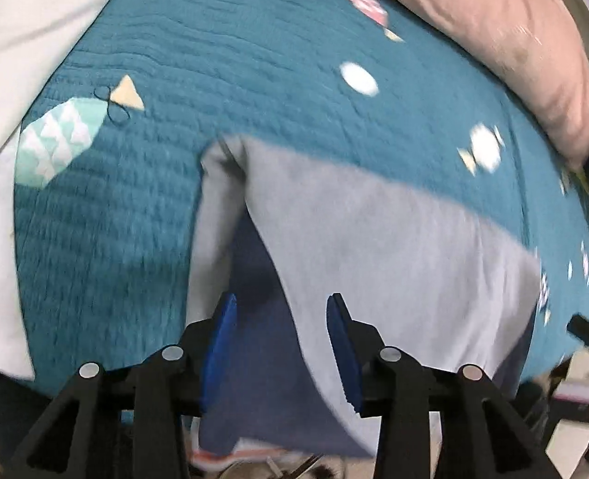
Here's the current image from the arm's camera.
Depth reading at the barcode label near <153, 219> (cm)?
Not in frame.
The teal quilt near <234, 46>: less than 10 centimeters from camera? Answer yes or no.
No.
